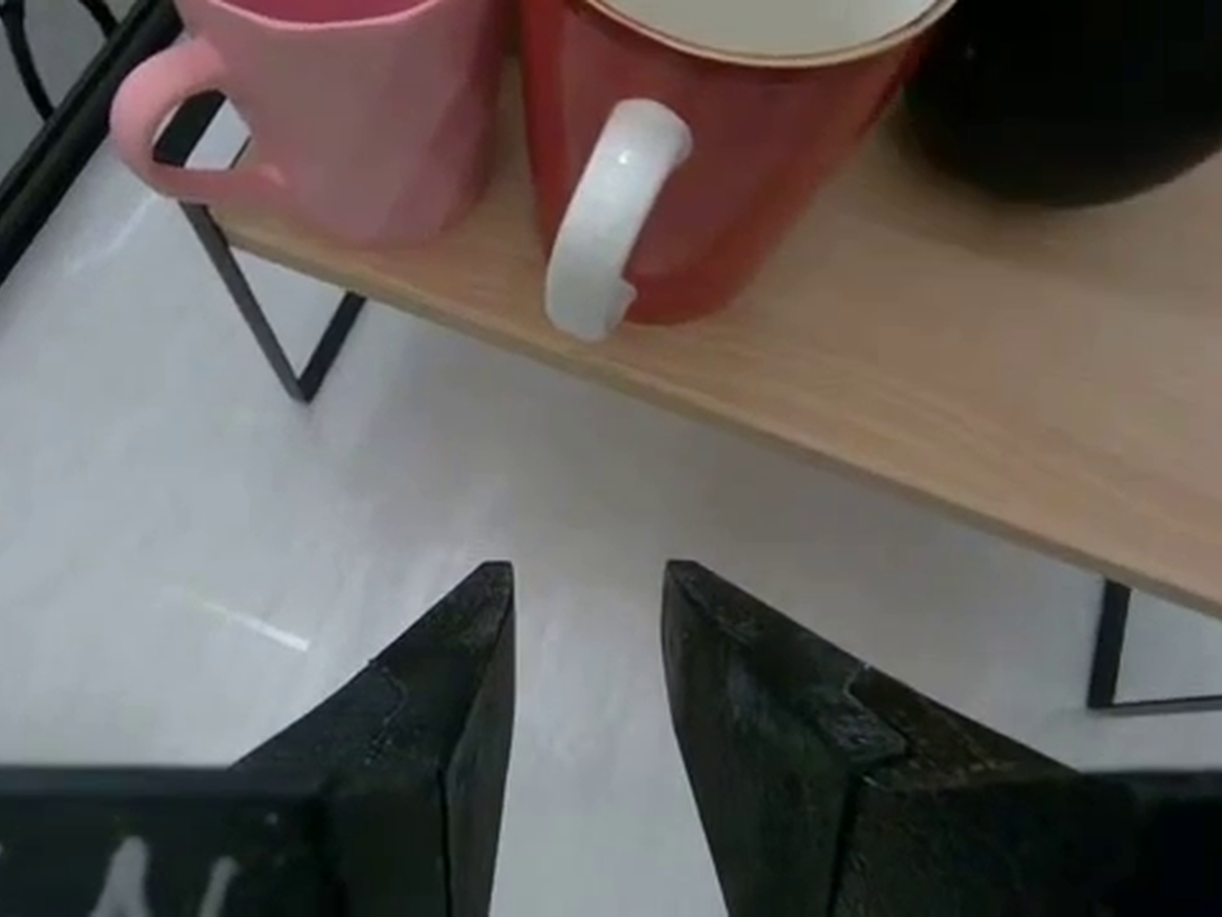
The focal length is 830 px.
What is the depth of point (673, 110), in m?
0.17
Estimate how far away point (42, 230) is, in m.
0.45
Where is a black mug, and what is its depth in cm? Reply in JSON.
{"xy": [1080, 98], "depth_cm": 21.4}
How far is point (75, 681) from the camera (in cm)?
37.5
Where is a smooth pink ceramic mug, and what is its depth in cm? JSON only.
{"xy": [355, 77], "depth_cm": 19.0}
